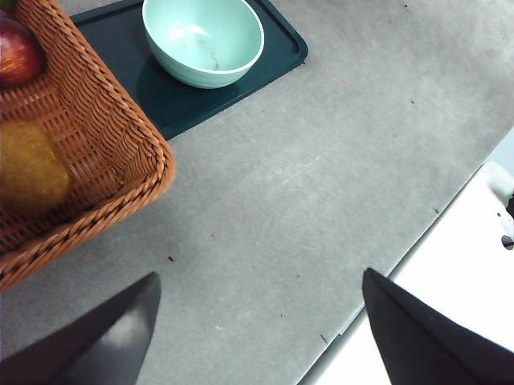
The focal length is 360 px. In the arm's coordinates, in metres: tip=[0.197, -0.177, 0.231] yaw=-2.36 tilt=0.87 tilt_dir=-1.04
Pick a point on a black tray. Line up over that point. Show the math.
Black tray: pixel (175, 106)
Where the gripper would land: (194, 342)
Gap right in the picture ≈ -0.040 m
Gap up in the picture ≈ 0.226 m
Picture right, in the arm's axes = (cos(yaw), sin(yaw)) = (cos(-2.36), sin(-2.36)) = (-0.710, -0.704)
Picture up, in the arm's axes = (-sin(yaw), cos(yaw)) = (0.704, -0.710)
Move = gap right × picture right + gap up × picture up = -0.040 × (-0.710, -0.704) + 0.226 × (0.704, -0.710) = (0.188, -0.132) m
Target = tip + move = (0.197, -0.177) + (0.188, -0.132) = (0.385, -0.309) m
Length of the move = √(0.188² + (-0.132)²) = 0.230 m
Already lined up (within 0.02 m)? 0.230 ≥ 0.02, so no
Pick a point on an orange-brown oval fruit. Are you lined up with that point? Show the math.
Orange-brown oval fruit: pixel (34, 174)
Where the gripper would land: (194, 342)
Gap right in the picture ≈ -0.128 m
Gap up in the picture ≈ 0.103 m
Picture right, in the arm's axes = (cos(yaw), sin(yaw)) = (cos(-2.36), sin(-2.36)) = (-0.710, -0.704)
Picture up, in the arm's axes = (-sin(yaw), cos(yaw)) = (0.704, -0.710)
Move = gap right × picture right + gap up × picture up = -0.128 × (-0.710, -0.704) + 0.103 × (0.704, -0.710) = (0.163, 0.017) m
Target = tip + move = (0.197, -0.177) + (0.163, 0.017) = (0.360, -0.160) m
Length of the move = √(0.163² + 0.017²) = 0.164 m
Lined up (within 0.02 m)? 0.164 ≥ 0.02, so no
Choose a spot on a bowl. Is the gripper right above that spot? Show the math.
Bowl: pixel (207, 42)
Where the gripper would land: (194, 342)
Gap right in the picture ≈ -0.014 m (as if seen from straight overhead; perspective puts the point's pixel right of the landing spot)
Gap up in the picture ≈ 0.321 m
Picture right, in the arm's axes = (cos(yaw), sin(yaw)) = (cos(-2.36), sin(-2.36)) = (-0.710, -0.704)
Picture up, in the arm's axes = (-sin(yaw), cos(yaw)) = (0.704, -0.710)
Move = gap right × picture right + gap up × picture up = -0.014 × (-0.710, -0.704) + 0.321 × (0.704, -0.710) = (0.236, -0.218) m
Target = tip + move = (0.197, -0.177) + (0.236, -0.218) = (0.433, -0.395) m
Length of the move = √(0.236² + (-0.218)²) = 0.321 m
Lined up (within 0.02 m)? 0.321 ≥ 0.02, so no
